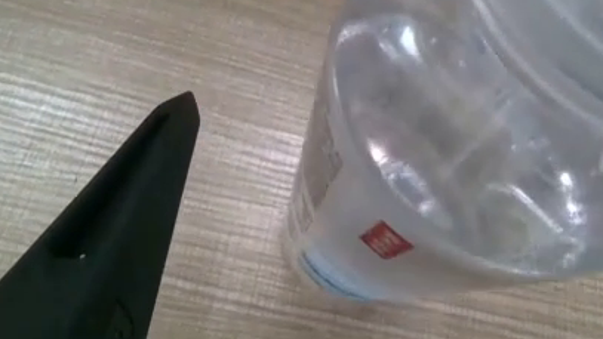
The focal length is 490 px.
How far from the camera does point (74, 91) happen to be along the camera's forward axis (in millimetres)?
220

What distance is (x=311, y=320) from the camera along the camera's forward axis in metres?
0.20

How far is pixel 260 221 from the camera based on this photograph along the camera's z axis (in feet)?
0.70

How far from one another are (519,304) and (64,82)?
224 mm

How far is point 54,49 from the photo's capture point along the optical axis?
22.4 centimetres

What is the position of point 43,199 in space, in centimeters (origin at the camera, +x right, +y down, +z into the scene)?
(-10.4, 1.1, 20.7)

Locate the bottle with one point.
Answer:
[498, 132]

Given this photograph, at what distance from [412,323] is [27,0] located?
0.23m

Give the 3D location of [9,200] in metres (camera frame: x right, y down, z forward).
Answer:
(-0.116, 0.012, 0.206)

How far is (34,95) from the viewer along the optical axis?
8.57 inches

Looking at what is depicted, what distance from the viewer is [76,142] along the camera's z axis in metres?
0.21

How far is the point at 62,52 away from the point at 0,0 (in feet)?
0.12

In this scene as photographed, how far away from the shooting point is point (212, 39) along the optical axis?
0.761 ft

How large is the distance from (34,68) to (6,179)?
50 millimetres

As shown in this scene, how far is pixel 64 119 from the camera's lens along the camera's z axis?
21.6cm
